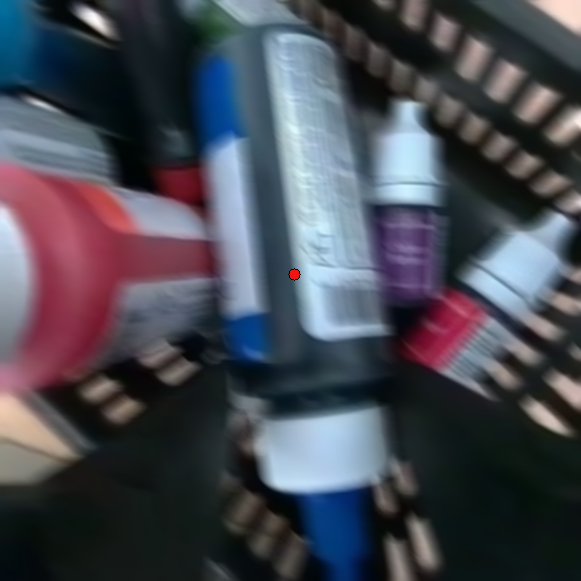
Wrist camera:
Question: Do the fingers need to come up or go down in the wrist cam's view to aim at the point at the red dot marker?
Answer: up

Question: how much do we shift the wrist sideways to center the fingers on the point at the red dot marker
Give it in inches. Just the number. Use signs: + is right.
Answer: -0.2

